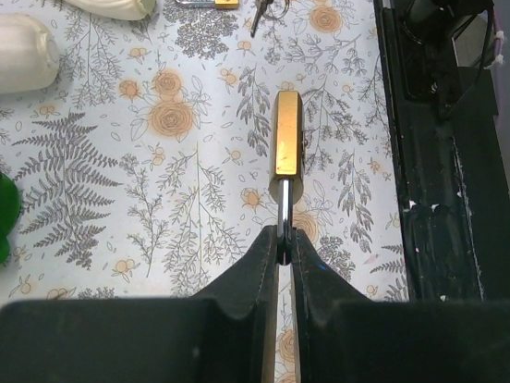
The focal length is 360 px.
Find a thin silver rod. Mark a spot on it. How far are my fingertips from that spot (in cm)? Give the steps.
Where the fingertips would meet: at (285, 236), depth ≈ 14.9 cm
Thin silver rod: at (286, 184), depth ≈ 11.9 cm
Ahead = object depth - fingertip depth = 11.9 - 14.9 = -3.0 cm
Right of the fingertips ≈ 0.1 cm
Down from the fingertips ≈ -2.0 cm
Distance = √(ahead² + right² + down²) = √((-3.0)² + 0.1² + (-2.0)²) = 3.6 cm
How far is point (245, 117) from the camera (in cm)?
38.3
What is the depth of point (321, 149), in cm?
38.3
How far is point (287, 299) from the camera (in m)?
0.335
